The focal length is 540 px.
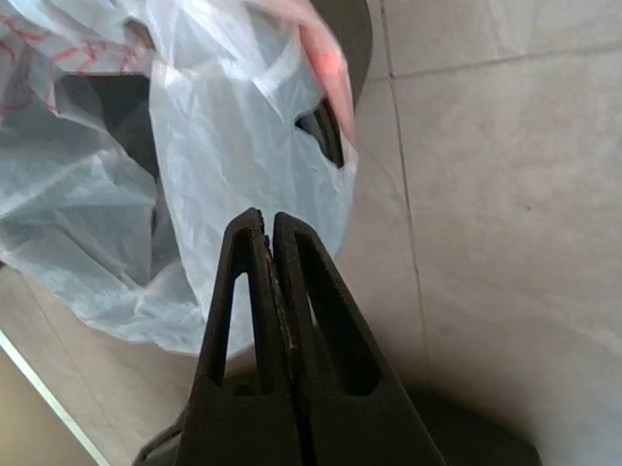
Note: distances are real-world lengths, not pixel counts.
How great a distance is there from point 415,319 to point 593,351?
0.186m

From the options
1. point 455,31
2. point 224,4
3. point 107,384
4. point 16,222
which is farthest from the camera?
point 107,384

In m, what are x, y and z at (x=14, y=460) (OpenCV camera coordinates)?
(-0.666, 0.515, 1.107)

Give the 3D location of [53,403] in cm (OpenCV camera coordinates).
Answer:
(-51.9, 34.6, 101.0)

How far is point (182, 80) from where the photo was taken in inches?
8.70

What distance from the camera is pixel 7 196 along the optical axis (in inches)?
11.62

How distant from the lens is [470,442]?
26.56 inches

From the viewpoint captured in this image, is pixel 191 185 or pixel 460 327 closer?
pixel 191 185

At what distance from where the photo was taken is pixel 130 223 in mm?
365

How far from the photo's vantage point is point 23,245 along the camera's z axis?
0.330 meters

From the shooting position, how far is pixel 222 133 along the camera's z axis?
8.97 inches

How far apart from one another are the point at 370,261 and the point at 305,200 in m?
0.385

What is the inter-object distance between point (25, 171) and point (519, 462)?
25.06 inches

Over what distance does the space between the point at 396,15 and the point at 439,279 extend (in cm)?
28.5

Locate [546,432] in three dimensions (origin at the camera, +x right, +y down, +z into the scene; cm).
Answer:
(29.1, 25.1, 71.0)

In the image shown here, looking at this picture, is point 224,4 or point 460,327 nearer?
point 224,4

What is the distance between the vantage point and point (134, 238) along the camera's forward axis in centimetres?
36.8

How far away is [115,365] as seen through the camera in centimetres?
84.1

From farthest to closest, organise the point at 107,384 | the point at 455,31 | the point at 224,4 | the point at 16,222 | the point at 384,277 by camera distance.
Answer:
the point at 107,384 > the point at 384,277 > the point at 455,31 > the point at 16,222 > the point at 224,4

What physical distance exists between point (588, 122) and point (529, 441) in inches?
17.10

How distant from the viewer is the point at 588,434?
69.3cm

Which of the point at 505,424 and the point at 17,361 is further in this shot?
the point at 17,361

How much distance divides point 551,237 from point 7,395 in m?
1.066
